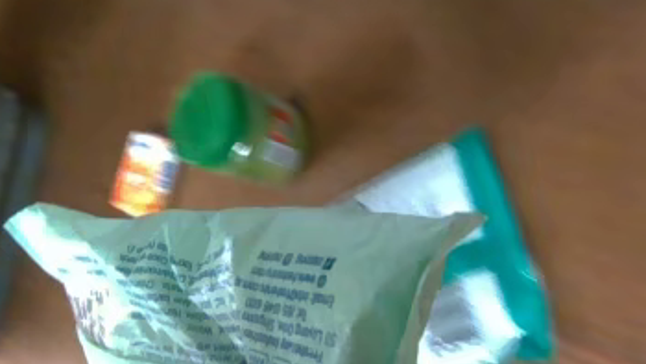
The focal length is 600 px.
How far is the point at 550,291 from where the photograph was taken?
0.321 metres

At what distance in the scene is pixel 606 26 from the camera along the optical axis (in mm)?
331

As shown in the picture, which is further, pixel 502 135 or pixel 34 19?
pixel 34 19

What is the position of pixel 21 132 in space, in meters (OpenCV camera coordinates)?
(-0.377, -0.062, 0.741)

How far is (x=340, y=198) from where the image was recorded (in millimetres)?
429

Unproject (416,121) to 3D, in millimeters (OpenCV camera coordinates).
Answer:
(62, -41, 401)

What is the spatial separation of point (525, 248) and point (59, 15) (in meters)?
0.732

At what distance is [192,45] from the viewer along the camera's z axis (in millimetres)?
592

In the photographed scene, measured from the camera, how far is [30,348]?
26.62 inches

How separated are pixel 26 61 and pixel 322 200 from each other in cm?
63.3

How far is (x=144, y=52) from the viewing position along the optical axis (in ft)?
2.130

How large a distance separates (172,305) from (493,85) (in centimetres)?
30.3

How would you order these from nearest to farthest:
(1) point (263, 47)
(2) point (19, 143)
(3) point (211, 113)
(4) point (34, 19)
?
(3) point (211, 113) < (1) point (263, 47) < (2) point (19, 143) < (4) point (34, 19)

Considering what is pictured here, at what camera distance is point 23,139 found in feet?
2.436

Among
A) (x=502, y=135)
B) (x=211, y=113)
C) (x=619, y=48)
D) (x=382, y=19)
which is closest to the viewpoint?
(x=619, y=48)

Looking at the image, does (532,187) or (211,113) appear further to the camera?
(211,113)

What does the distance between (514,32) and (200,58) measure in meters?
0.318

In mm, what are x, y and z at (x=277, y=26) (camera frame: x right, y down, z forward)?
(-39, -133, 513)

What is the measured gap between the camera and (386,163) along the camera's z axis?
40.8 centimetres

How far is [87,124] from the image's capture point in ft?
2.296

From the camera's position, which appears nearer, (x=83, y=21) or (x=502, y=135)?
(x=502, y=135)

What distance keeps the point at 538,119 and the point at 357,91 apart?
139mm

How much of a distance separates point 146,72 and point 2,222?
0.281 metres
